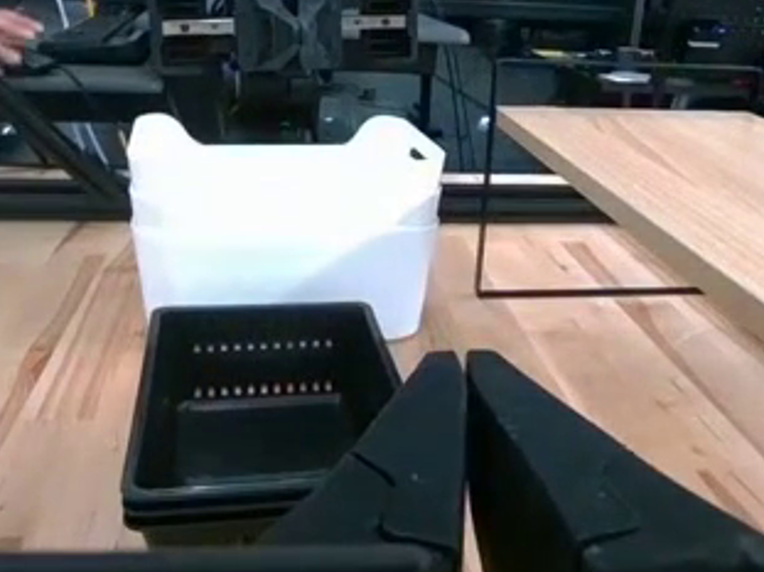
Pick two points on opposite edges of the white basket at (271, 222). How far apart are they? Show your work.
Real span: about 19.3 cm
Edge pixels: (133, 226), (435, 229)
Apparent span = sqrt((435 - 133)^2 + (229 - 226)^2) = 302 px
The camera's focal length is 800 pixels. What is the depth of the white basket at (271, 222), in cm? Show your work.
Depth = focal length * real span / apparent span = 800 * 19.3 / 302 = 51.1 cm
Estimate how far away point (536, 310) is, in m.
0.604
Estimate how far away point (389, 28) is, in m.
0.595
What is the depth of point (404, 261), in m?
0.535
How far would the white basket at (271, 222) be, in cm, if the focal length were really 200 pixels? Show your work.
Depth = focal length * real span / apparent span = 200 * 19.3 / 302 = 12.8 cm
